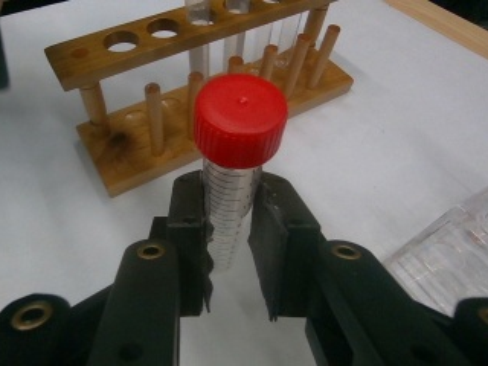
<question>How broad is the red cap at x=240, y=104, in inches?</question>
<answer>0.6</answer>
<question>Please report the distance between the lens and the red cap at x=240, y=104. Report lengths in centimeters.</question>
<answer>5.9</answer>
